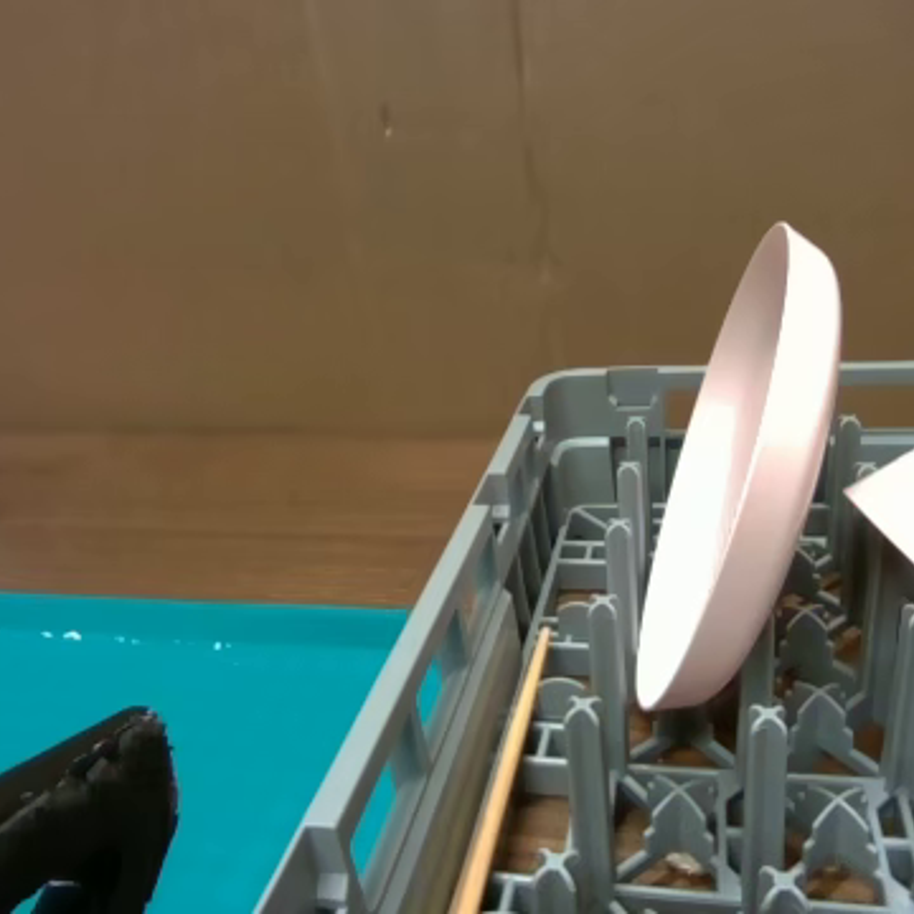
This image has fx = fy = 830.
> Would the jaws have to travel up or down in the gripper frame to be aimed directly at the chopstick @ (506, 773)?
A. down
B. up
A. down
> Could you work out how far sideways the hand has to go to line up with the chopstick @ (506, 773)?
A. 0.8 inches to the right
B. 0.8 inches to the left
B. 0.8 inches to the left
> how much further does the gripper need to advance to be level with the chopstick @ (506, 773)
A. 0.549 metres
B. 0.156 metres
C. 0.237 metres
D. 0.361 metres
B. 0.156 metres
